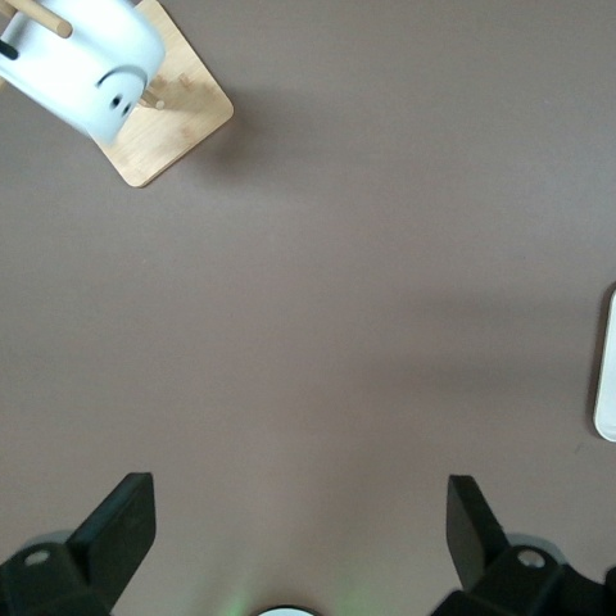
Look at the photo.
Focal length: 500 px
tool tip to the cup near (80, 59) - 31.5 cm.
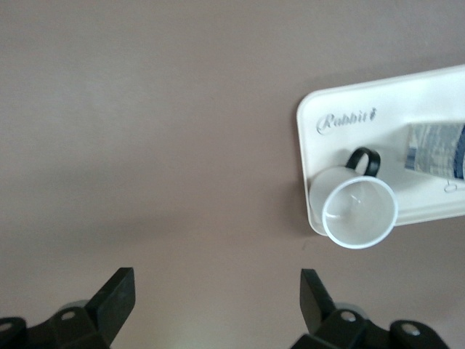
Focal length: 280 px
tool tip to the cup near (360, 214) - 32.8 cm.
